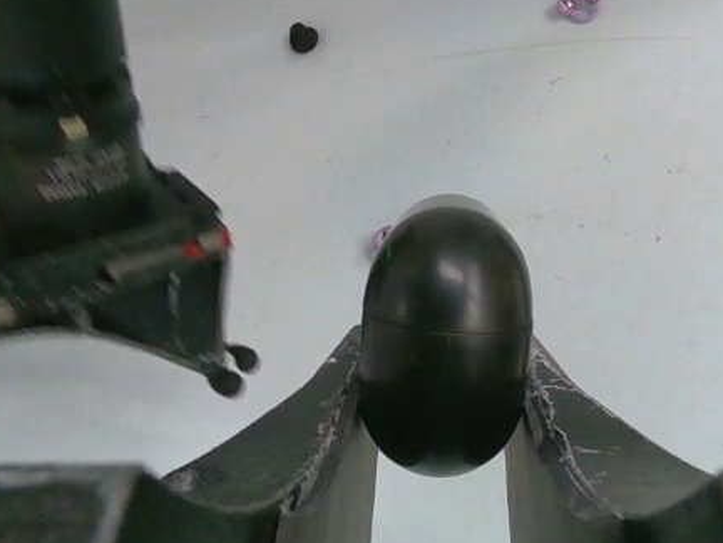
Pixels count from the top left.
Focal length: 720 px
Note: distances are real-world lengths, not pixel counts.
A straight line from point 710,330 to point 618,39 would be 0.207 m long.
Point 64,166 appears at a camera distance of 0.266 m.
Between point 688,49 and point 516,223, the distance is 0.160 m.
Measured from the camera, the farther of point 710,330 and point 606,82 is point 606,82.
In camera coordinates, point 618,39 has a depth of 0.462 m.
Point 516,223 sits 0.452 m from the camera.
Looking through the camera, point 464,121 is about 0.491 m away.
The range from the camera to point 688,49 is 0.439 m.
